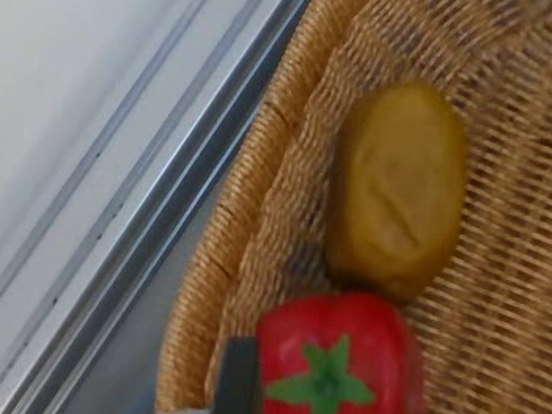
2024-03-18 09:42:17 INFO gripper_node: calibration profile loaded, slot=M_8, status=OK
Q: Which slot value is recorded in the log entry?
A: The recorded slot value is M_8.
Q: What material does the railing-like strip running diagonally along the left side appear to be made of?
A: It appears to be made of metal.
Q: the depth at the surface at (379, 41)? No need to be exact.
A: Roughly 43 cm from the viewpoint.
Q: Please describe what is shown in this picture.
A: The picture shows a brown, potato-like object and a red object with a green star-shaped top in a woven basket, beside a metallic frame.
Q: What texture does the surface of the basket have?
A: A woven, wicker-like texture
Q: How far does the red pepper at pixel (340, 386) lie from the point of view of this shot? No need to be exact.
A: It's roughly 35 cm from the lens.
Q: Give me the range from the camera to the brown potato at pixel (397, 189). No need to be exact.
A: The camera is 37 cm from the brown potato at pixel (397, 189).
